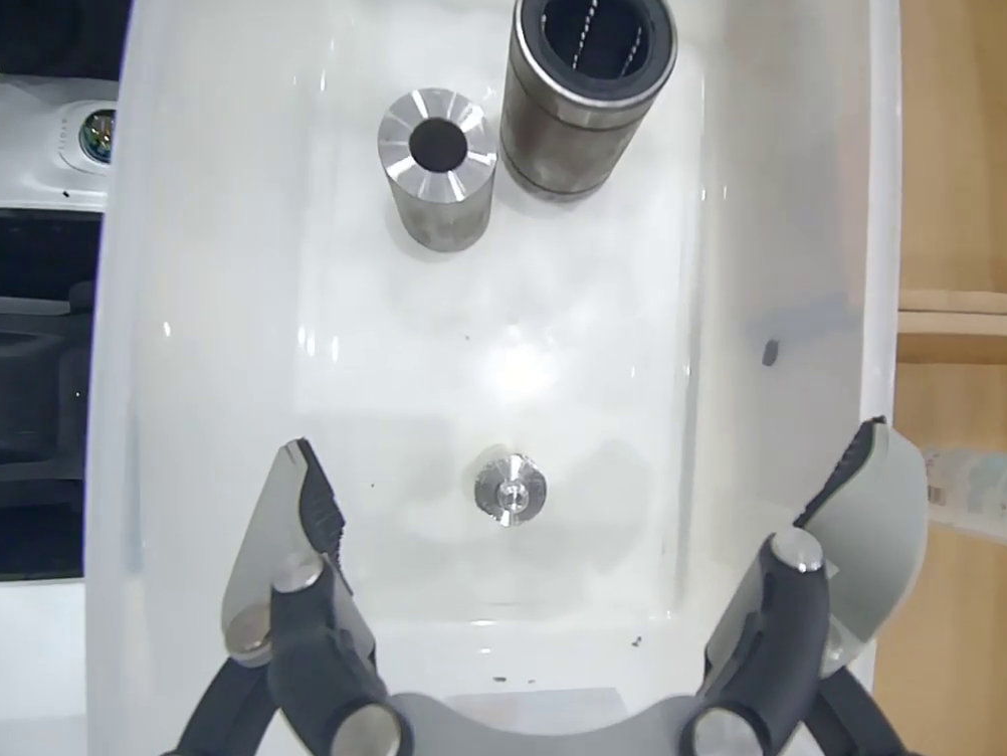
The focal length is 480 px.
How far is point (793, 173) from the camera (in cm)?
16.5
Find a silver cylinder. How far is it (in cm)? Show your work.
Pixel: (436, 169)
Edges: (384, 169), (494, 169)
Apparent size = 494 − 384 = 110 px
Real size ≈ 3.5 cm
Distance from the camera = focal length × real size ÷ apparent size = 480 × 3.5 ÷ 110 = 15.3 cm
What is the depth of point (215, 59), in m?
0.130
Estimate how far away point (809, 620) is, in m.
0.074
